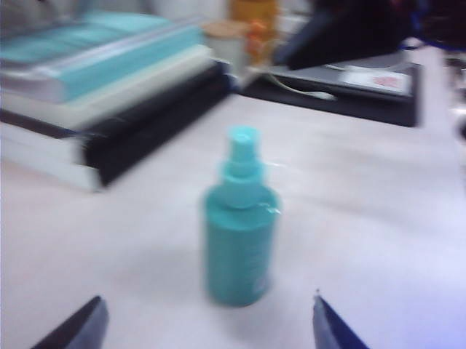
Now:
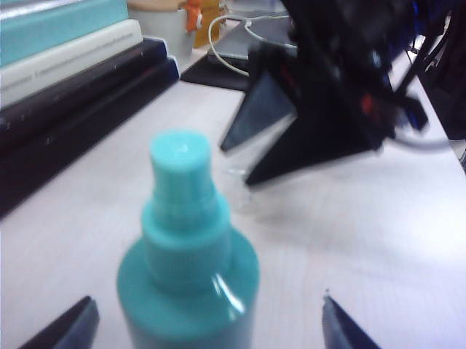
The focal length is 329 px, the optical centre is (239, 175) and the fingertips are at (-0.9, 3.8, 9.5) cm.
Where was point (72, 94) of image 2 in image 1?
[160, 100]
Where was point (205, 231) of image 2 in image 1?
[252, 177]
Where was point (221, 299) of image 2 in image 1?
[256, 215]
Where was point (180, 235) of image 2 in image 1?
[240, 179]
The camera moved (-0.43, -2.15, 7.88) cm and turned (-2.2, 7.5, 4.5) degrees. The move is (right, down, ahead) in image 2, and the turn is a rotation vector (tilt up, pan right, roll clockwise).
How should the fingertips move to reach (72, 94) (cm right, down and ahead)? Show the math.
Match in image 1: (160, 100)
Lens distortion: small
With the camera's turn undone = (160, 100) rotated by (2.2, -7.5, -4.5) degrees = (105, 92)
Disparity in x = 105 - 72 = 33 px
Pixels from centre = 105 - 239 = -134 px
Depth = (focal length · move right - pixels from centre · move ahead) / disparity = (329 · (-0.43) - (-134) · 7.88) / 33 = (-141.47 - (-1055.92)) / 33 = 914.45 / 33 = 27.7 cm
Right of the camera ≈ -13.8 cm
Down from the camera ≈ -6.7 cm
From the fingertips = (right, down, depth) - fingertips = (-13.8, -6.7, 27.7) - (-0.9, 3.8, 9.5) = (-12.9, -10.5, 18.2) cm
Would closing now pinch that exact spot? no
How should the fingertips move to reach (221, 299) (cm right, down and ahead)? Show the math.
Match in image 1: (256, 215)
Lens distortion: small
With the camera's turn undone = (256, 215) rotated by (2.2, -7.5, -4.5) degrees = (216, 203)
Disparity in y = 203 - 299 = -96 px
Pixels from centre = 203 - 175 = 28 px
Depth = (focal length · move down - pixels from centre · move ahead) / disparity = (329 · (-2.15) - 28 · 7.88) / (-96) = (-707.35 - 220.64) / (-96) = -927.99 / (-96) = 9.7 cm
Right of the camera = (x - centre x) · depth / focal length = (221 - 239) · 9.7 / 329 = -0.5 cm
Down from the camera = (y - centre y) · depth / focal length = (299 - 175) · 9.7 / 329 = 3.7 cm
From the fingertips = (right, down, depth) - fingertips = (-0.5, 3.7, 9.7) - (-0.9, 3.8, 9.5) = (0.4, -0.1, 0.2) cm
Would closing now pinch that exact spot? yes
